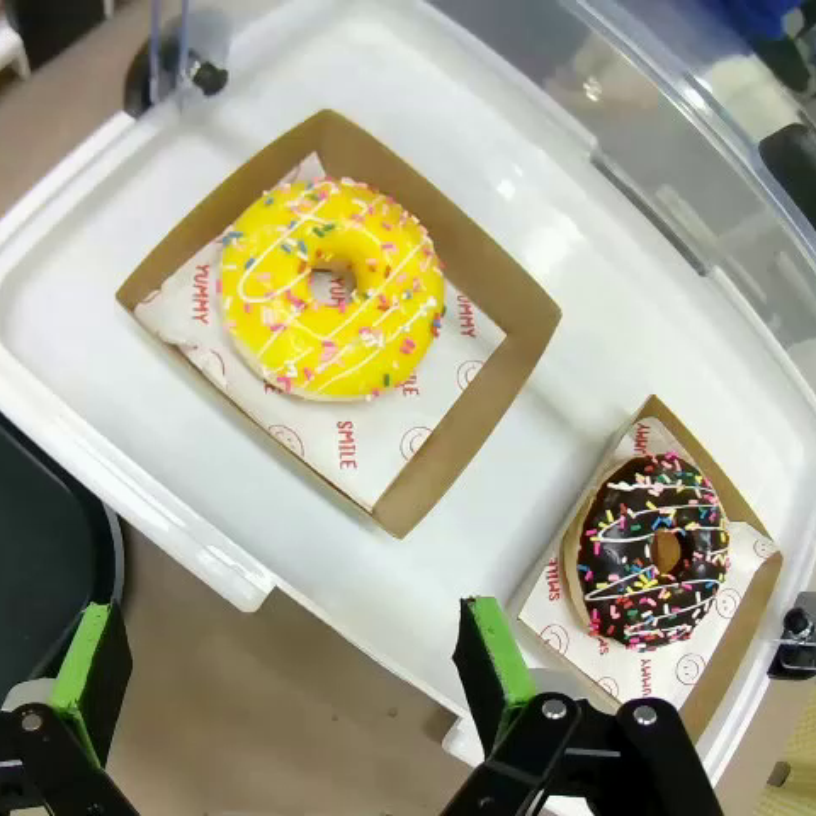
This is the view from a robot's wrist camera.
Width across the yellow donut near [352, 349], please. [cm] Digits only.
9
